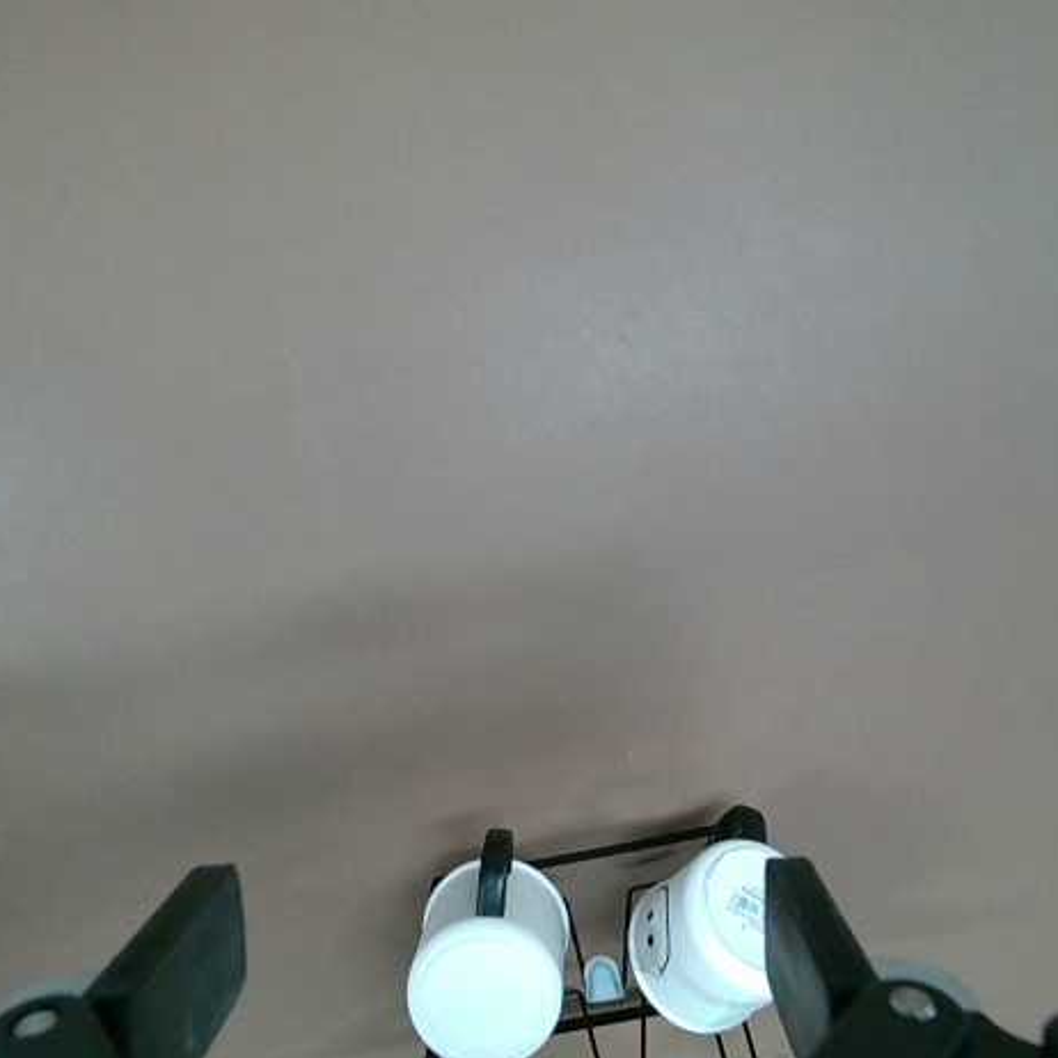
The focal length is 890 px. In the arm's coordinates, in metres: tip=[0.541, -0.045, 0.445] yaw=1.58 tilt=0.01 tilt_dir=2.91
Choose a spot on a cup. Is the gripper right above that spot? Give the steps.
Cup: pixel (484, 985)
Where the gripper would land: (541, 571)
Error right in the image ≈ -0.032 m
Error up in the image ≈ -0.203 m
Image right, in the arm's axes = (cos(yaw), sin(yaw)) = (cos(1.58), sin(1.58)) = (-0.009, 1.000)
Image up, in the arm's axes = (-sin(yaw), cos(yaw)) = (-1.000, -0.009)
Move = error right × image right + error up × image up = -0.032 × (-0.009, 1.000) + (-0.203) × (-1.000, -0.009) = (0.203, -0.030) m
Target = tip + move = (0.541, -0.045) + (0.203, -0.030) = (0.744, -0.075) m
Distance to move = √(0.203² + (-0.030)²) = 0.205 m
Lined up (within 0.02 m)? 0.205 ≥ 0.02, so no
